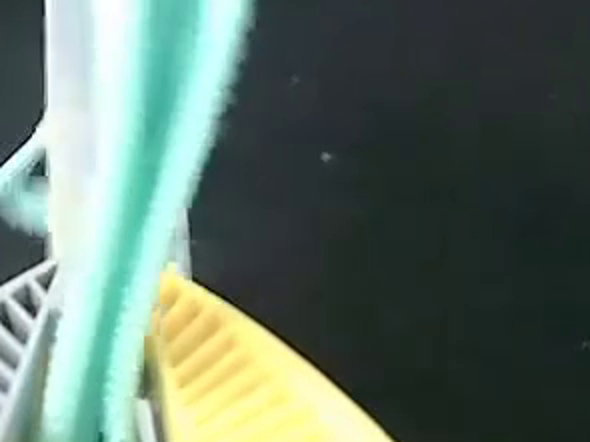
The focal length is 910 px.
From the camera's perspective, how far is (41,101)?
42.5 centimetres

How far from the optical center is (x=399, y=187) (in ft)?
1.214

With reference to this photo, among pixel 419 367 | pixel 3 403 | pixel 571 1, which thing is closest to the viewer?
pixel 3 403

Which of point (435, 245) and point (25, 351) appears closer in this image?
point (25, 351)

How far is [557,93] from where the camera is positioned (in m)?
0.396

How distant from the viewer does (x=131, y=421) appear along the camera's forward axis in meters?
0.110

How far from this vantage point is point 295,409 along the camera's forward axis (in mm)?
102

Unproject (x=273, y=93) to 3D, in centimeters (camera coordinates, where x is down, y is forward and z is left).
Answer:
(-5.8, 41.2, 0.9)

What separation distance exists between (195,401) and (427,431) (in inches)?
8.40

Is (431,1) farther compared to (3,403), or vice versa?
(431,1)

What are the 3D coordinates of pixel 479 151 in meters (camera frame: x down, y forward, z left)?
(-0.028, 0.379, -0.072)

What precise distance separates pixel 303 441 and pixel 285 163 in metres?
0.290

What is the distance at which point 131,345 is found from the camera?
0.362 ft

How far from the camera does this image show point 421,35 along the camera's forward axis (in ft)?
1.404

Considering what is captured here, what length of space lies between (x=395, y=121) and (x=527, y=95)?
54mm

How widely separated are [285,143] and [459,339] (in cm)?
11.4

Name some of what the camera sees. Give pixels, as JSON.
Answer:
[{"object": "pouch", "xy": [131, 125]}]

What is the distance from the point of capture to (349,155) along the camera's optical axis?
0.384 meters
